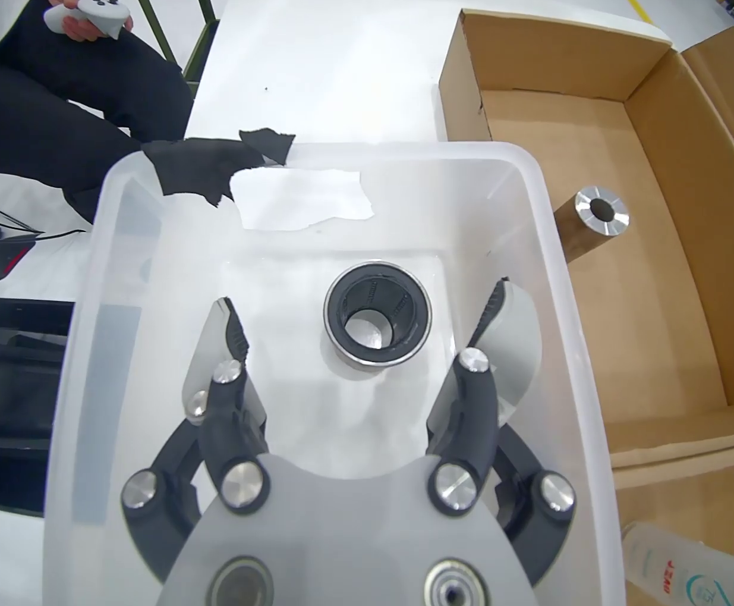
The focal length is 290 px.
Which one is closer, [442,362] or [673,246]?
[442,362]

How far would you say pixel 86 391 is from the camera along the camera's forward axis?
10.1 cm

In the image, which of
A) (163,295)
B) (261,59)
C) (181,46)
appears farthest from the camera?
(181,46)

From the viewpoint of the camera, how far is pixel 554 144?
247 millimetres

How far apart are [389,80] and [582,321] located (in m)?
0.278

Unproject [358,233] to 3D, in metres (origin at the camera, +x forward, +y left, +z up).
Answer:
(0.190, 0.006, 0.046)

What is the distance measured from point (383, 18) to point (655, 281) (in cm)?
38.0

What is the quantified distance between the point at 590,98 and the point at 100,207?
412 millimetres

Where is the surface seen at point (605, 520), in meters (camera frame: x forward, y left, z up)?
(0.090, -0.080, -0.073)

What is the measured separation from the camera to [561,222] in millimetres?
187

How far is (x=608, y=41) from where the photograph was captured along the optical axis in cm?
21.1

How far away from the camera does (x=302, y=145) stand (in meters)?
0.121

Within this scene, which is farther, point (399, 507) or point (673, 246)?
point (673, 246)

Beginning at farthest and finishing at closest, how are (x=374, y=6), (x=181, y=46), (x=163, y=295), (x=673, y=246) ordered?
(x=181, y=46) → (x=374, y=6) → (x=673, y=246) → (x=163, y=295)

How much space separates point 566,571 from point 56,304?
2.220ft

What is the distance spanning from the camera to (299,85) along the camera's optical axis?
0.853 feet

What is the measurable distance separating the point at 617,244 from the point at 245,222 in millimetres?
287

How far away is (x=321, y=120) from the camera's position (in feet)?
0.815

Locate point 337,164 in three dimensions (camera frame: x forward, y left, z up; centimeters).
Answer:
(12.7, 1.4, 6.3)

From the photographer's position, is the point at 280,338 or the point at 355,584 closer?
the point at 355,584

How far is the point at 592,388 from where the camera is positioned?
10.0cm

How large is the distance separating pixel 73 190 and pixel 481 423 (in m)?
0.648

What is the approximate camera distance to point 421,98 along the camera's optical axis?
0.855ft
